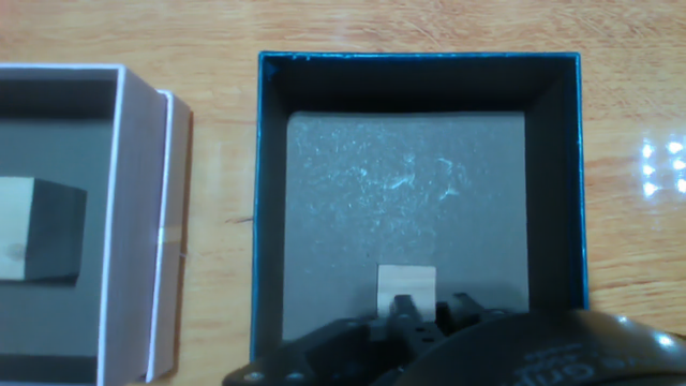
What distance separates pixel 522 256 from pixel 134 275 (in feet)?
0.68

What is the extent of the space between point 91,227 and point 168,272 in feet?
0.20

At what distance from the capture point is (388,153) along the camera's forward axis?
28.8 centimetres

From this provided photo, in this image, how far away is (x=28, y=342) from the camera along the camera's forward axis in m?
0.28

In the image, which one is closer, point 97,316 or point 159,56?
point 97,316

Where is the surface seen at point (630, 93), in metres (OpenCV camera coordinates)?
(0.173, -0.062, 0.300)

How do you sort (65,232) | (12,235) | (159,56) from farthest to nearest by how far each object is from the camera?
(159,56)
(65,232)
(12,235)

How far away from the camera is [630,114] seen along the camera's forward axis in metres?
0.30

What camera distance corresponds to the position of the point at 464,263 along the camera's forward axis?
0.28m

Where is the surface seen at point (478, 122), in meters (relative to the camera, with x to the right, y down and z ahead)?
(0.077, -0.043, 0.289)

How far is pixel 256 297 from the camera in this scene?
0.713 feet

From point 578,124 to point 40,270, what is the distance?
0.27 m

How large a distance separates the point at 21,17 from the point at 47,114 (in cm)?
7.1

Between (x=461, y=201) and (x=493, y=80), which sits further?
(x=461, y=201)

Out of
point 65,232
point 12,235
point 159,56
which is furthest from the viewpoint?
point 159,56

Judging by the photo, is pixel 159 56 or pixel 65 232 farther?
pixel 159 56

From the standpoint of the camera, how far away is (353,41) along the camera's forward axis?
0.30 metres

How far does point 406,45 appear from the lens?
30.2 centimetres

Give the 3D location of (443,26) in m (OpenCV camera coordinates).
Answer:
(0.058, -0.105, 0.304)

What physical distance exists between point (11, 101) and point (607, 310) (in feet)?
1.17

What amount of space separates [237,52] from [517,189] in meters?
0.19

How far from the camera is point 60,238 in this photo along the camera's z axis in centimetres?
26.0

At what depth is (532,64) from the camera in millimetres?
231
